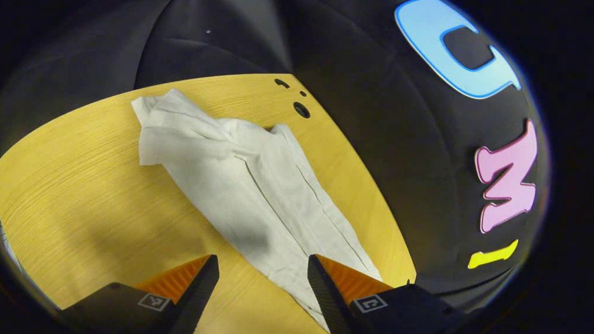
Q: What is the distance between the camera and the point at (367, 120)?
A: Its depth is about 0.494 m.
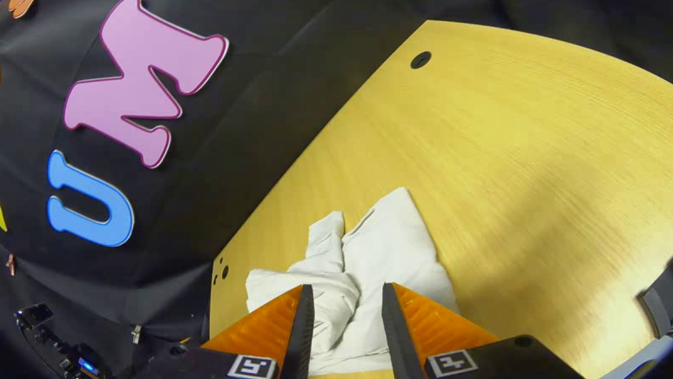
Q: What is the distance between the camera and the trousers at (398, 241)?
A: Its depth is about 0.329 m.
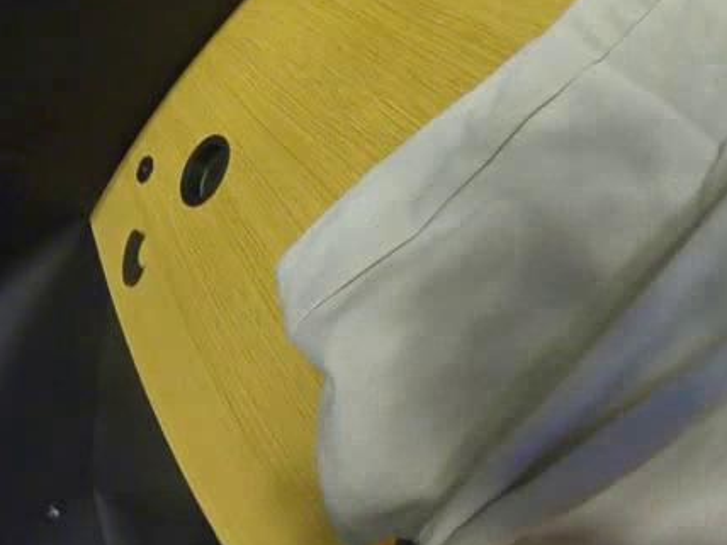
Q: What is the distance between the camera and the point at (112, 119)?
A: Its depth is about 0.423 m.
